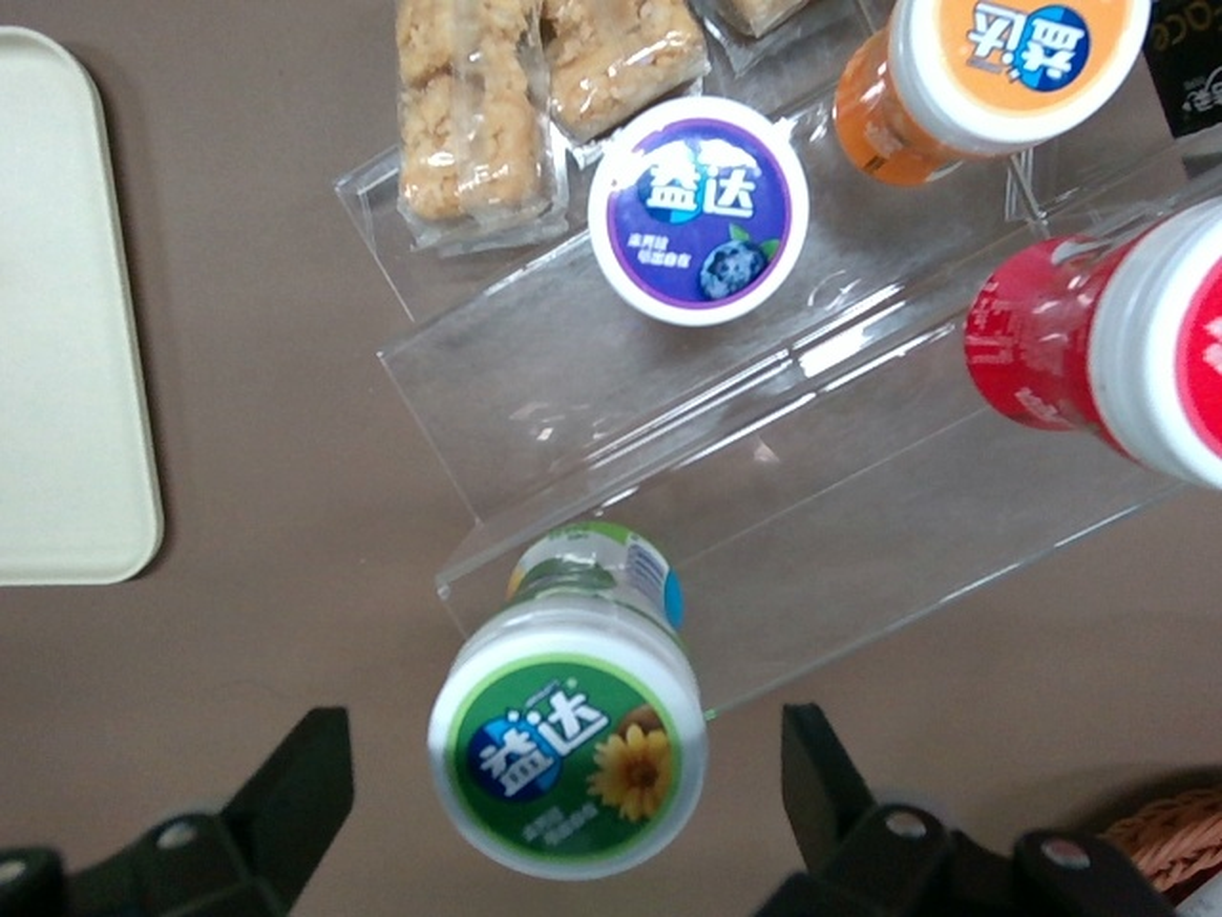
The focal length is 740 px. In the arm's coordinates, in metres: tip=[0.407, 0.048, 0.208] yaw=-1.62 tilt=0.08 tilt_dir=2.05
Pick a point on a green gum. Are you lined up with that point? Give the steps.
Green gum: pixel (568, 736)
Where the gripper would land: (573, 712)
Offset right in the image ≈ 0.001 m
Offset up in the image ≈ 0.004 m
Image right, in the arm's axes = (cos(yaw), sin(yaw)) = (cos(-1.62), sin(-1.62)) = (-0.049, -0.999)
Image up, in the arm's axes = (-sin(yaw), cos(yaw)) = (0.999, -0.049)
Move = offset right · image right + offset up · image up = 0.001 · (-0.049, -0.999) + 0.004 · (0.999, -0.049) = (0.004, -0.001) m
New position = tip + move = (0.407, 0.048) + (0.004, -0.001) = (0.411, 0.047) m
Distance to move = √(0.004² + (-0.001)²) = 0.004 m
Lined up (within 0.02 m)? 0.004 < 0.02, so yes
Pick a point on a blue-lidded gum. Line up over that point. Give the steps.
Blue-lidded gum: pixel (699, 207)
Where the gripper would land: (573, 712)
Offset right in the image ≈ 0.028 m
Offset up in the image ≈ 0.108 m
Image right, in the arm's axes = (cos(yaw), sin(yaw)) = (cos(-1.62), sin(-1.62)) = (-0.049, -0.999)
Image up, in the arm's axes = (-sin(yaw), cos(yaw)) = (0.999, -0.049)
Move = offset right · image right + offset up · image up = 0.028 · (-0.049, -0.999) + 0.108 · (0.999, -0.049) = (0.107, -0.033) m
New position = tip + move = (0.407, 0.048) + (0.107, -0.033) = (0.514, 0.015) m
Distance to move = √(0.107² + (-0.033)²) = 0.112 m
Already lined up (within 0.02 m)? 0.112 ≥ 0.02, so no
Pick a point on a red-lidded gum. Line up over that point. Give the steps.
Red-lidded gum: pixel (1127, 344)
Where the gripper would land: (573, 712)
Offset right in the image ≈ 0.100 m
Offset up in the image ≈ 0.075 m
Image right, in the arm's axes = (cos(yaw), sin(yaw)) = (cos(-1.62), sin(-1.62)) = (-0.049, -0.999)
Image up, in the arm's axes = (-sin(yaw), cos(yaw)) = (0.999, -0.049)
Move = offset right · image right + offset up · image up = 0.100 · (-0.049, -0.999) + 0.075 · (0.999, -0.049) = (0.070, -0.104) m
New position = tip + move = (0.407, 0.048) + (0.070, -0.104) = (0.477, -0.056) m
Distance to move = √(0.070² + (-0.104)²) = 0.125 m
Already lined up (within 0.02 m)? 0.125 ≥ 0.02, so no
